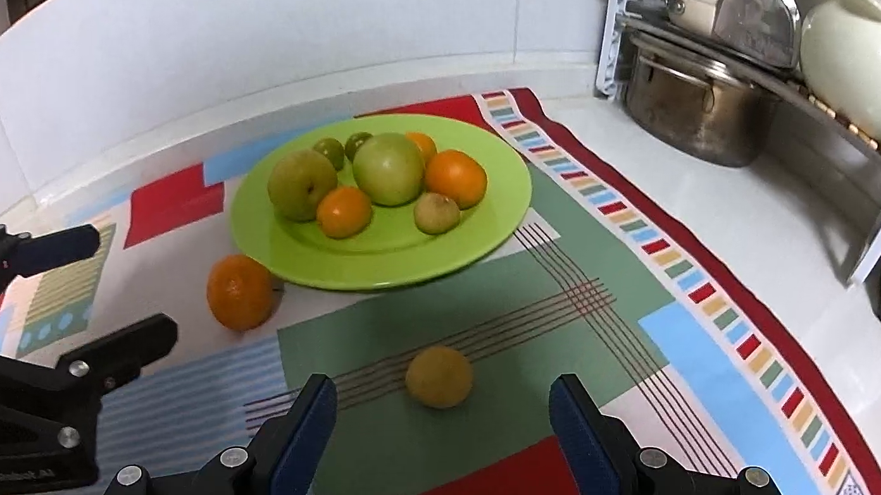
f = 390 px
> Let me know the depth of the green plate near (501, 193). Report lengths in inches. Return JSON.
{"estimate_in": 10.4}
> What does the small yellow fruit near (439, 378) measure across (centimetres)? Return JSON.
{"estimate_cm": 2.9}
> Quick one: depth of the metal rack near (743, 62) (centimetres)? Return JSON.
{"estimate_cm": 25.2}
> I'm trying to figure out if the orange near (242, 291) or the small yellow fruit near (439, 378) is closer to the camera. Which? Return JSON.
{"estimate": "small yellow fruit"}
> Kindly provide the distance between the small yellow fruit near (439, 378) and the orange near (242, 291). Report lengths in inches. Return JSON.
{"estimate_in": 4.4}
